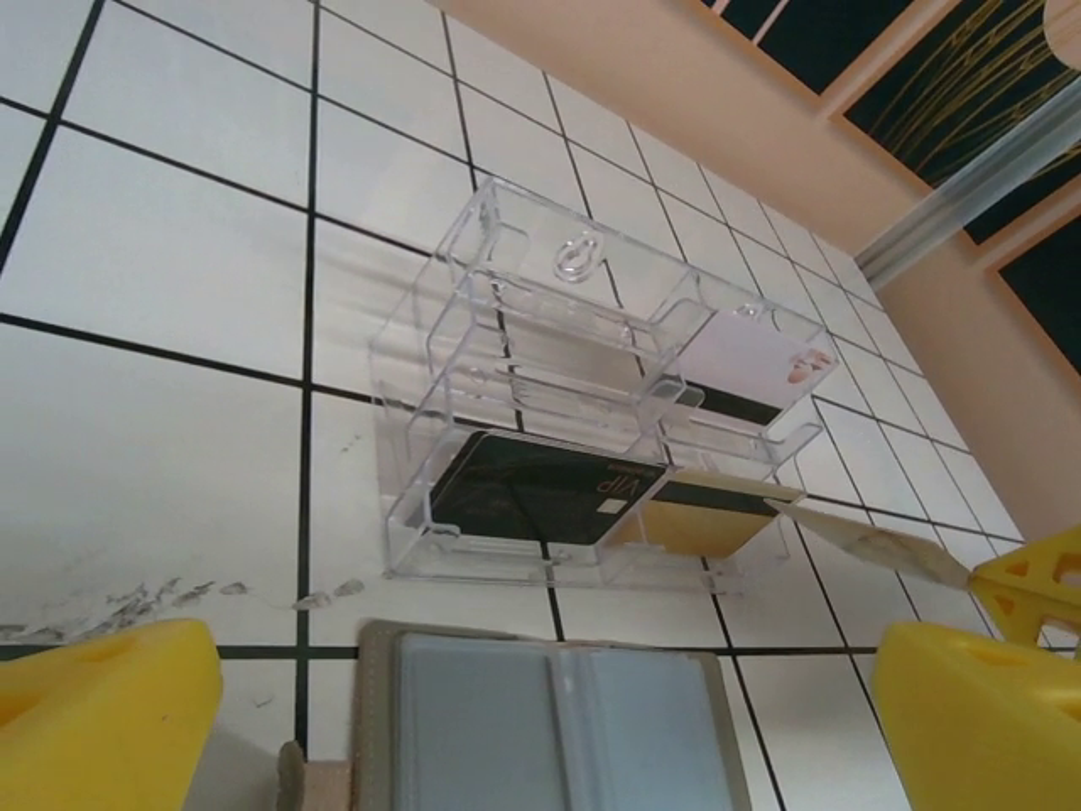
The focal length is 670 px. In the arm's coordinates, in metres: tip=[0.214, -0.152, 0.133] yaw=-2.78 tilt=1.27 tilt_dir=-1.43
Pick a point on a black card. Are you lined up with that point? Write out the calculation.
Black card: at (524, 489)
Going straight down, the gripper lands: below the picture
Error right in the picture ~ 0.057 m
Error up in the picture ~ 0.106 m
Picture right, in the arm's axes = (cos(yaw), sin(yaw)) = (cos(-2.78), sin(-2.78)) = (-0.935, -0.354)
Picture up, in the arm's axes = (-sin(yaw), cos(yaw)) = (0.354, -0.935)
Move = error right * picture right + error up * picture up = 0.057 * (-0.935, -0.354) + 0.106 * (0.354, -0.935) = (-0.016, -0.119) m
Target = tip + move = (0.214, -0.152) + (-0.016, -0.119) = (0.198, -0.271) m
Length of the move = sqrt((-0.016)**2 + (-0.119)**2) = 0.120 m
Lined up (within 0.02 m)? 0.120 >= 0.02, so no
